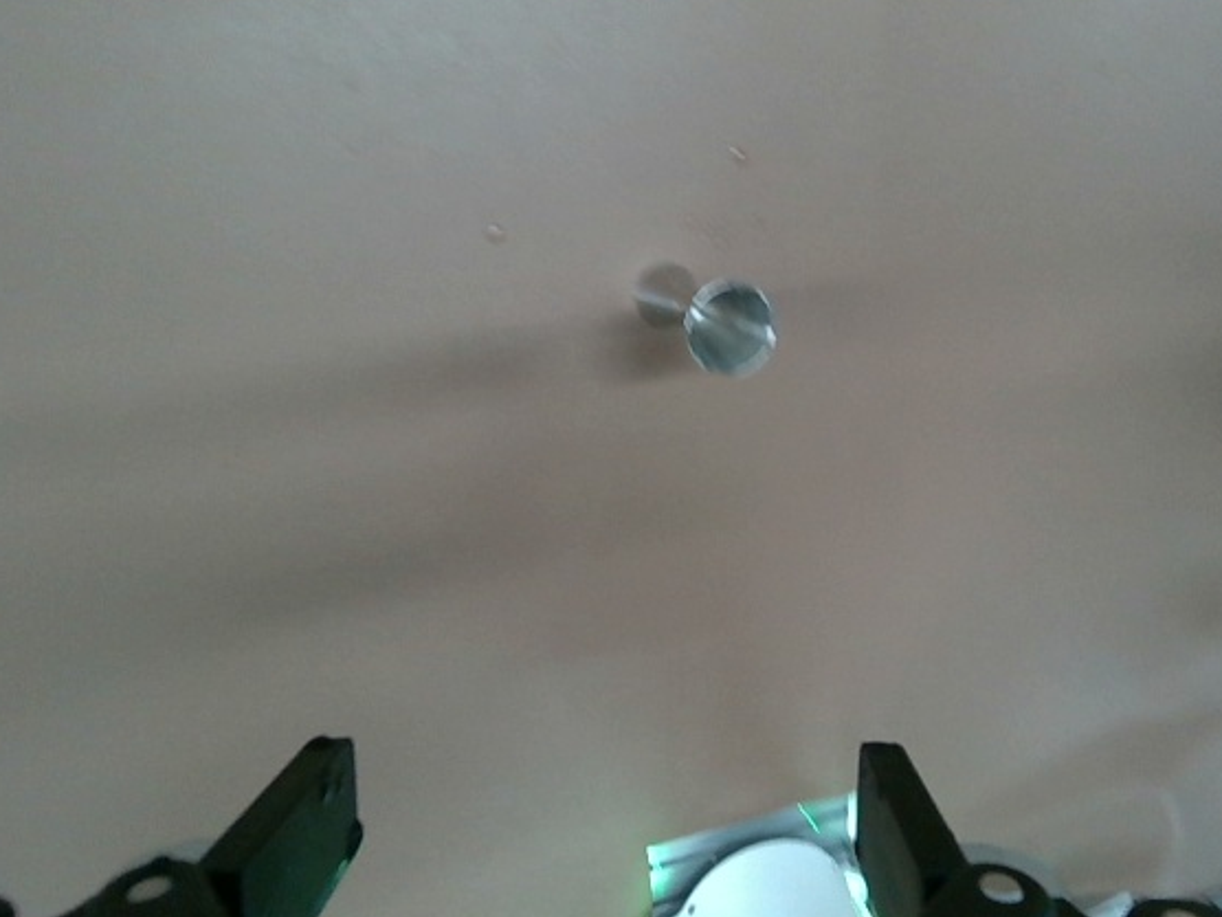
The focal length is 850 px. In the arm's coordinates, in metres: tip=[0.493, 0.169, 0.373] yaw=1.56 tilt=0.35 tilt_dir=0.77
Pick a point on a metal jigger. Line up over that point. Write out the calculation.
Metal jigger: pixel (728, 315)
Going straight down, the gripper lands at: (485, 339)
Gap right in the picture ≈ 0.122 m
Gap up in the picture ≈ 0.024 m
Picture right, in the arm's axes = (cos(yaw), sin(yaw)) = (cos(1.56), sin(1.56)) = (0.011, 1.000)
Picture up, in the arm's axes = (-sin(yaw), cos(yaw)) = (-1.000, 0.011)
Move = gap right · picture right + gap up · picture up = 0.122 · (0.011, 1.000) + 0.024 · (-1.000, 0.011) = (-0.023, 0.122) m
Goal = tip + move = (0.493, 0.169) + (-0.023, 0.122) = (0.470, 0.291) m
Distance to move = √((-0.023)² + 0.122²) = 0.124 m
Lined up to begin with (within 0.02 m)? 0.124 ≥ 0.02, so no
